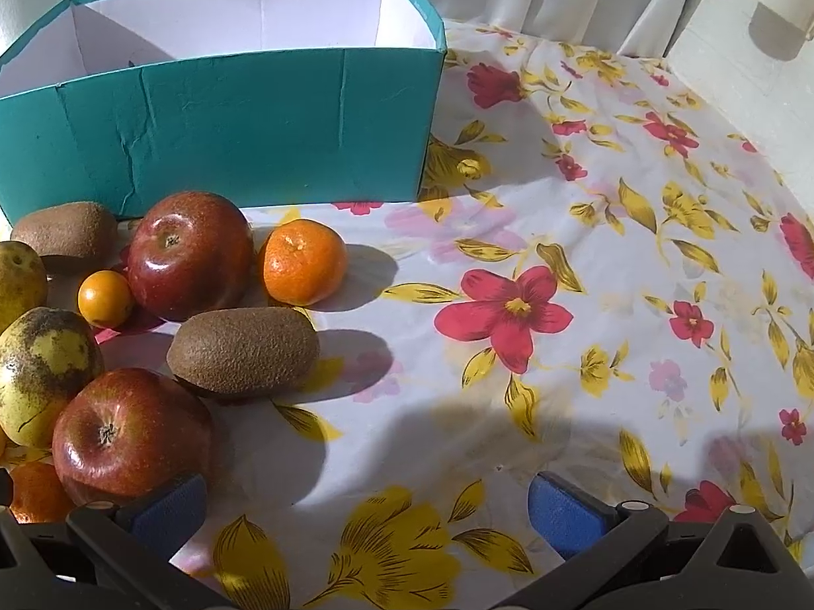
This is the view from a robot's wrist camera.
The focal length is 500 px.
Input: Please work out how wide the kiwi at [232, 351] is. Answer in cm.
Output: approximately 3.8 cm
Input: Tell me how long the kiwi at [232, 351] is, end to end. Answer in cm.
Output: approximately 6.7 cm
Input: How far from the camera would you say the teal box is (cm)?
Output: approximately 21.7 cm
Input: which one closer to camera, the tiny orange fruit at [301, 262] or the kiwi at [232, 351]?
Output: the kiwi
